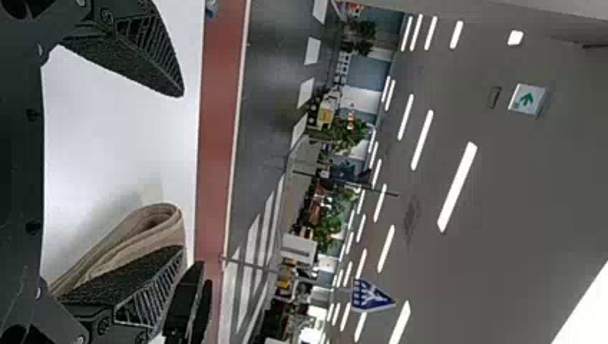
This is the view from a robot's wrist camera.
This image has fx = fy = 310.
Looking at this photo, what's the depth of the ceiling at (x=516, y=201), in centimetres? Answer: ~276.3 centimetres.
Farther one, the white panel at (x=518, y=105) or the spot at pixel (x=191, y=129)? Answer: The white panel at (x=518, y=105).
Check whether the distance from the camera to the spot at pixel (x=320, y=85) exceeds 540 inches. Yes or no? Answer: No.
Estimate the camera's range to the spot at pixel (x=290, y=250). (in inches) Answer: ~317.9 inches.
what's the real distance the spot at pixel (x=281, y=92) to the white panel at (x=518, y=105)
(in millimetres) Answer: ~3278 millimetres.
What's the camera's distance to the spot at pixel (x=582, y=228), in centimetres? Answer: ~200.2 centimetres.
